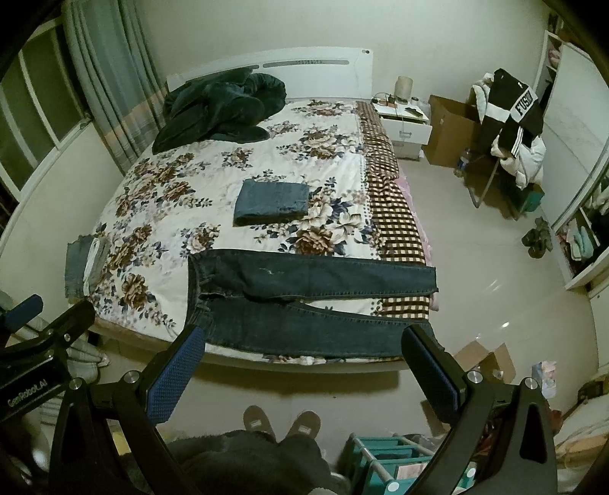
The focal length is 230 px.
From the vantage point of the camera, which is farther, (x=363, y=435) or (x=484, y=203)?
(x=484, y=203)

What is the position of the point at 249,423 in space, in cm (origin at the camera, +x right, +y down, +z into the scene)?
(-26.0, 80.5, 90.6)

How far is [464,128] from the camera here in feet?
4.72

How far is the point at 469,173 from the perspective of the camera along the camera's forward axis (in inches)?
69.50

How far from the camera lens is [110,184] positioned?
4.297ft

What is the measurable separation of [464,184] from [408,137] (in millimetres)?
733

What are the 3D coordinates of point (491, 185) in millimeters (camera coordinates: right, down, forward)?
(1977, -755, 1793)

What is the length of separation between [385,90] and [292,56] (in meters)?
0.89

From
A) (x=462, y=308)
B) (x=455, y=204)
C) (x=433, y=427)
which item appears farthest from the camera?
(x=455, y=204)

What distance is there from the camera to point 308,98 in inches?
69.04

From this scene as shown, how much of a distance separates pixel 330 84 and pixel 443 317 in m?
2.00

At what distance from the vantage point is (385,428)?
92.2 centimetres

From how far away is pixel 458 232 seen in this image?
149.5cm

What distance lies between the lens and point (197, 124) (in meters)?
1.24

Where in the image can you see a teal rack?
[388,461]

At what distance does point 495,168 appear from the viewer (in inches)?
48.96

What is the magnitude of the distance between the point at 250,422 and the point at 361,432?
562mm

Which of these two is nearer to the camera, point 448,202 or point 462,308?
point 462,308

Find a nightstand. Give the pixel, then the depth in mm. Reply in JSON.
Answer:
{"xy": [405, 122], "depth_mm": 1514}
